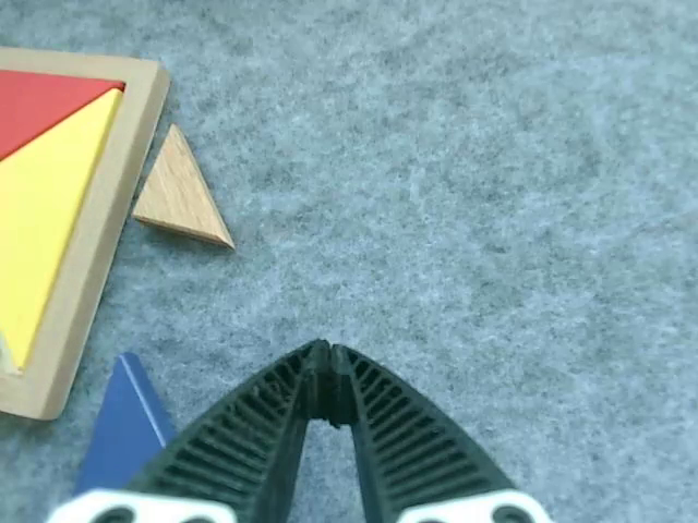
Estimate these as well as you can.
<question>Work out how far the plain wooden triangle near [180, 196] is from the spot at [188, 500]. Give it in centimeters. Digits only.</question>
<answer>10.2</answer>
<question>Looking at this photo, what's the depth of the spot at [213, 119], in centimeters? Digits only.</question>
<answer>17.2</answer>
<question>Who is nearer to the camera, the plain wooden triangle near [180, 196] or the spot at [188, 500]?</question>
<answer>spot at [188, 500]</answer>
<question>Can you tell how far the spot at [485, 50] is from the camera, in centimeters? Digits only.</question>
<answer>16.6</answer>
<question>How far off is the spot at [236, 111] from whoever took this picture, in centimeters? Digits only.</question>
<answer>17.1</answer>
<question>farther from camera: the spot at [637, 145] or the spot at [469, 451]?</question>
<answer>spot at [637, 145]</answer>
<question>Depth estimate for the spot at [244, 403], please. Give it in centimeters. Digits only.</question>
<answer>9.8</answer>
